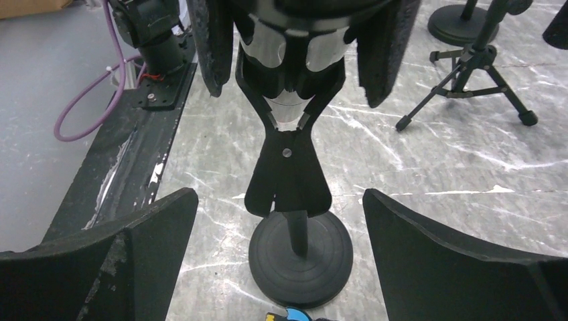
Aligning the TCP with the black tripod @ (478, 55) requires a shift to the right.
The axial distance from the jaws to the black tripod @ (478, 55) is 24.0 centimeters.
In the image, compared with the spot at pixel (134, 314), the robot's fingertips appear higher.
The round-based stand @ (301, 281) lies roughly 17.0 centimeters from the fingertips.
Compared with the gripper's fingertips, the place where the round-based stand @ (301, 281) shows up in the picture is lower.
